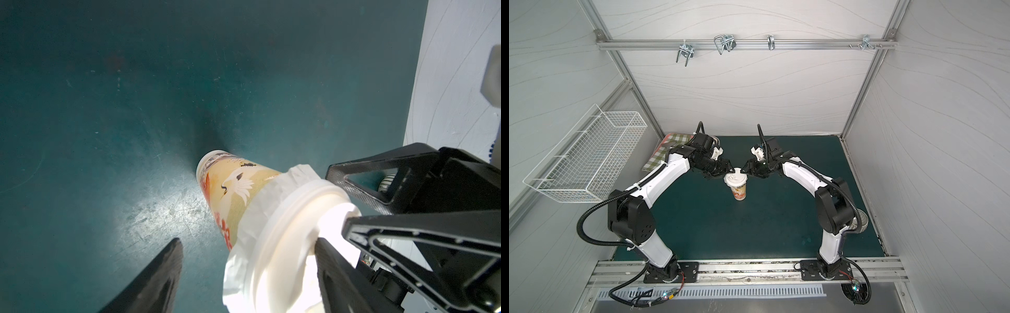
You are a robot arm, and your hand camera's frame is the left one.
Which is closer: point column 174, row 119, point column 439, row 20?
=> point column 174, row 119
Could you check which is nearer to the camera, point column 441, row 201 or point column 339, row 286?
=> point column 339, row 286
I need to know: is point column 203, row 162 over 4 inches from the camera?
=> yes
